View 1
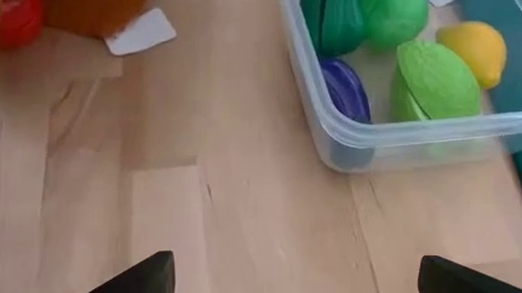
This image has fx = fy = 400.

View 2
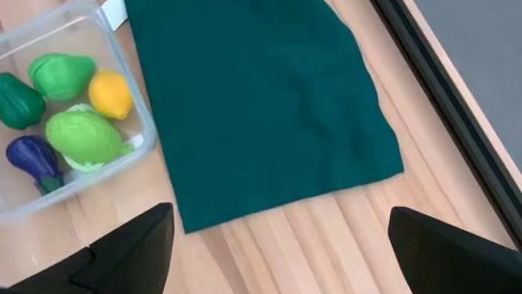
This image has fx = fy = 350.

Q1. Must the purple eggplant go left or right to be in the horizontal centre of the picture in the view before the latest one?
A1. left

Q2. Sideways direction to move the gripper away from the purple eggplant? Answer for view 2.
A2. right

